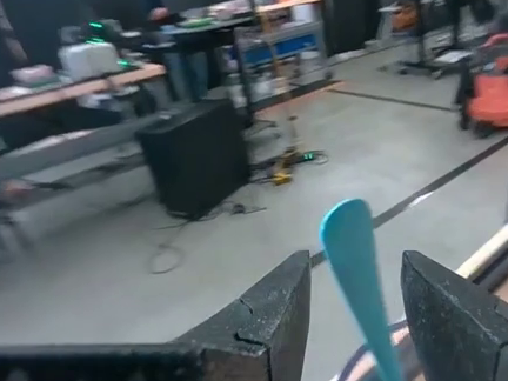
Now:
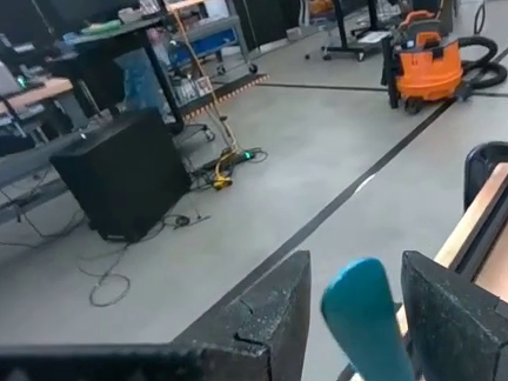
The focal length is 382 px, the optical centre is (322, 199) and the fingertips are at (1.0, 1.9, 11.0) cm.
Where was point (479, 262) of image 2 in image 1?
[503, 275]
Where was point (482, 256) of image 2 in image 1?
out of view
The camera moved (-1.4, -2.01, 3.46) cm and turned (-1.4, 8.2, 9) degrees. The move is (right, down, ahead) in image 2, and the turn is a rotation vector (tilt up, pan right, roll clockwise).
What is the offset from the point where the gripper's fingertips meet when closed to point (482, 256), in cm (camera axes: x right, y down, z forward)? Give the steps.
Match in image 1: out of view, so can't triangulate
Estimated depth ≈ 33.8 cm
Right of the camera ≈ 14.3 cm
Down from the camera ≈ 5.1 cm
From the fingertips = (right, down, depth) − fingertips = (14.3, 5.1, 33.8) − (1.0, 1.9, 11.0) = (13.3, 3.2, 22.8) cm
Would the fingertips close on that exact spot? no
